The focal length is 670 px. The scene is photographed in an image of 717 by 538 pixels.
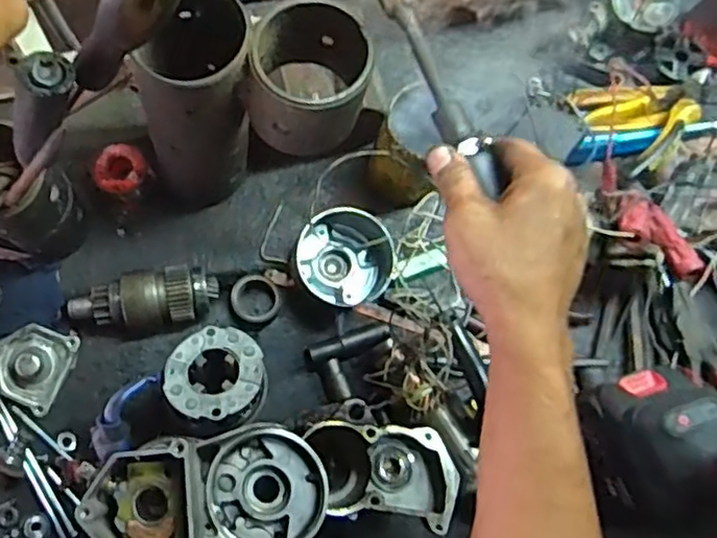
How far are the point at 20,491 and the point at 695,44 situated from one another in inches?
31.68

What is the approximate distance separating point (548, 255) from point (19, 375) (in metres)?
0.466

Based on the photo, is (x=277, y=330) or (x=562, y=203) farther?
(x=277, y=330)

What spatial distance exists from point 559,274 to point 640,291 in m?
0.341

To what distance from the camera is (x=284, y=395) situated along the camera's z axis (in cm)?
65.8

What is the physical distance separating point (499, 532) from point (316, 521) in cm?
15.3

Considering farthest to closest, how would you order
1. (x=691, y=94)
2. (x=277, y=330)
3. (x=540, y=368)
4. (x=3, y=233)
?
(x=691, y=94) > (x=277, y=330) > (x=3, y=233) > (x=540, y=368)

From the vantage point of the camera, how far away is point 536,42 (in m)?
0.754

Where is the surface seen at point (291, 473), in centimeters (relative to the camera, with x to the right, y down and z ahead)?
(-5.3, 15.6, 50.7)

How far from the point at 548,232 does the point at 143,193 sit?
0.419 m

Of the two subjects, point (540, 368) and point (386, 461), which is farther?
point (386, 461)

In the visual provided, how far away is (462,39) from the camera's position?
768 millimetres

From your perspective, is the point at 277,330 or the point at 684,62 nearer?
the point at 277,330

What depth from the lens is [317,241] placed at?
66.0 centimetres

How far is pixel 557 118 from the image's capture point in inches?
27.19

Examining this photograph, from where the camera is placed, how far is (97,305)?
1.971 ft

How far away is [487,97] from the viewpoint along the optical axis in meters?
0.759

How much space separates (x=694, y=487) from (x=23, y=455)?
1.755 feet

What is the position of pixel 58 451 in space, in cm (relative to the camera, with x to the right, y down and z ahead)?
(-28.4, 17.5, 59.1)

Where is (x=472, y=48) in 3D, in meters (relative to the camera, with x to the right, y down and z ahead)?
(0.117, -0.239, 0.767)

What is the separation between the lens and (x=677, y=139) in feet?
2.356

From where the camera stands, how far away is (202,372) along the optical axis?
51.8cm

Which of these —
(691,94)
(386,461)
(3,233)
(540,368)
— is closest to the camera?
(540,368)
